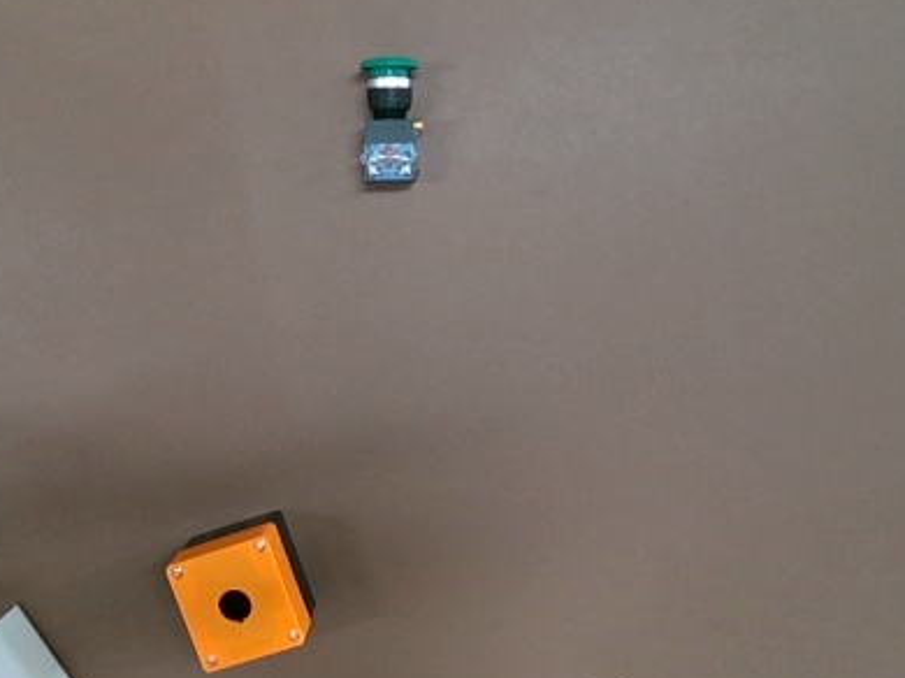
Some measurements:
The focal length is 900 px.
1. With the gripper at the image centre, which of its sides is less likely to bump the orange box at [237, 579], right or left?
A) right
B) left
A
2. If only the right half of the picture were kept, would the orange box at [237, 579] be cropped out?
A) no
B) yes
B
